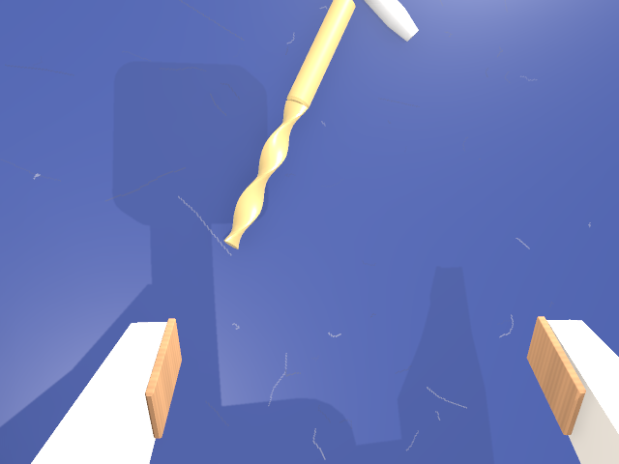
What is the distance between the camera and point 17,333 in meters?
0.135

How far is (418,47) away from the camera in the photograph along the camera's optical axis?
0.170 metres

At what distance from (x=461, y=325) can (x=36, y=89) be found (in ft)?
0.420

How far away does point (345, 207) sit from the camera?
15.8 centimetres

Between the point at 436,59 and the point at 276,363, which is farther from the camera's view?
the point at 436,59

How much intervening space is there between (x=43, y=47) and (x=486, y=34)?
126 mm

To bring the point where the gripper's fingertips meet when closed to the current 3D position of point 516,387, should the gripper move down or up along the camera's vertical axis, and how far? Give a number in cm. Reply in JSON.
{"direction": "down", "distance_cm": 2.3}

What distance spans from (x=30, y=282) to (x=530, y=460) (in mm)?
142

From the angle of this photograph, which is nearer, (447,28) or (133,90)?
(133,90)

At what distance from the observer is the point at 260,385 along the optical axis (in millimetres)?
147

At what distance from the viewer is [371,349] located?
0.510 feet

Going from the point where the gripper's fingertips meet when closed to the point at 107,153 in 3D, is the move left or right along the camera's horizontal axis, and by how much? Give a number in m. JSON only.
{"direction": "left", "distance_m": 0.060}

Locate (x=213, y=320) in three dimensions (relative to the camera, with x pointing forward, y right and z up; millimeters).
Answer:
(146, -24, -22)

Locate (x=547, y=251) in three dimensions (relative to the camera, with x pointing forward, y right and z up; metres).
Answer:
(0.173, 0.071, -0.006)

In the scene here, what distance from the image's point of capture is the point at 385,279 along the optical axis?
0.521 feet

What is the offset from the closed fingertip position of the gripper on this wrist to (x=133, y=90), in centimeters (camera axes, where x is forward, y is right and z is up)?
(3.4, -5.4, 5.7)

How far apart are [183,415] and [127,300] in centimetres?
3.1

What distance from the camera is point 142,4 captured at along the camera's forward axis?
151 millimetres

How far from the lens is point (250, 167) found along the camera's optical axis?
15.3 centimetres

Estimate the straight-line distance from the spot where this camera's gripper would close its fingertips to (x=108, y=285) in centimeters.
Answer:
6.5

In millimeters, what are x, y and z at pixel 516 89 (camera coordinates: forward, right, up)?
(176, 63, 44)

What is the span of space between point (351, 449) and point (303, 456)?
13 millimetres

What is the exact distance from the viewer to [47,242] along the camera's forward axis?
0.139 meters
